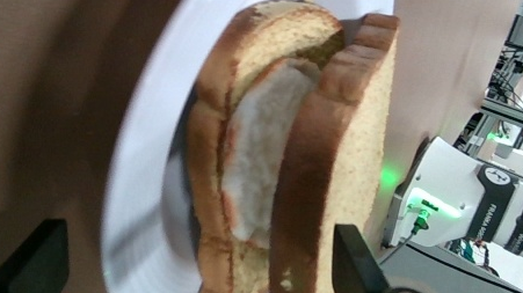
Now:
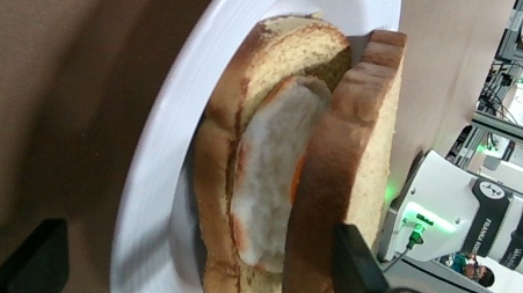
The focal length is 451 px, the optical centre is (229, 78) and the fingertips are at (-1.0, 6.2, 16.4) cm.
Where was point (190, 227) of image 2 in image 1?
[185, 204]
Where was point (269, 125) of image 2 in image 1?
[259, 105]
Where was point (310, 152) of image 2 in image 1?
[294, 130]
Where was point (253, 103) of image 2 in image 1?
[243, 84]
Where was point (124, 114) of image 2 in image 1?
[116, 94]
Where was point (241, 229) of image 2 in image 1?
[232, 206]
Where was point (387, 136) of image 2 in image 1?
[378, 117]
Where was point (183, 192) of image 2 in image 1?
[178, 171]
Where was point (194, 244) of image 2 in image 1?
[188, 221]
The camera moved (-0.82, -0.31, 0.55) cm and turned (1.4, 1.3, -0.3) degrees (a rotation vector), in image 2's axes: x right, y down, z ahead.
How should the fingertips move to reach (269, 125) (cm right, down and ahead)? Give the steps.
In image 1: (259, 105)
Lens distortion: small
With the camera's turn undone = (259, 105) rotated by (-1.4, -1.3, 0.3) degrees = (249, 116)
Parallax in x = 249 - 269 = -20 px
Pixels from centre = 249 - 229 = 20 px
Depth = (focal length * move right - pixels from centre * move ahead) / parallax = (451 * (-0.82) - 20 * 0.55) / (-20) = (-369.82 - 11) / (-20) = -380.82 / (-20) = 19.0 cm
Right of the camera = (x - centre x) * depth / focal length = (269 - 229) * 19.0 / 451 = 1.7 cm
Down from the camera = (y - centre y) * depth / focal length = (125 - 78) * 19.0 / 451 = 2.0 cm
From the fingertips = (right, down, depth) - fingertips = (1.7, 2.0, 19.0) - (-1.0, 6.2, 16.4) = (2.7, -4.2, 2.6) cm
If I closed now, would that point be between the fingertips? no
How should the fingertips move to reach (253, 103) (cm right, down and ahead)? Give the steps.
In image 1: (243, 84)
Lens distortion: small
With the camera's turn undone = (243, 84) rotated by (-1.4, -1.3, 0.3) degrees = (233, 95)
Parallax in x = 233 - 253 = -20 px
Pixels from centre = 233 - 229 = 4 px
Depth = (focal length * move right - pixels from centre * move ahead) / parallax = (451 * (-0.82) - 4 * 0.55) / (-20) = (-369.82 - 2.2) / (-20) = -372.02 / (-20) = 18.6 cm
Right of the camera = (x - centre x) * depth / focal length = (253 - 229) * 18.6 / 451 = 1.0 cm
Down from the camera = (y - centre y) * depth / focal length = (103 - 78) * 18.6 / 451 = 1.0 cm
From the fingertips = (right, down, depth) - fingertips = (1.0, 1.0, 18.6) - (-1.0, 6.2, 16.4) = (2.0, -5.2, 2.2) cm
If I closed now, would that point be between the fingertips? no
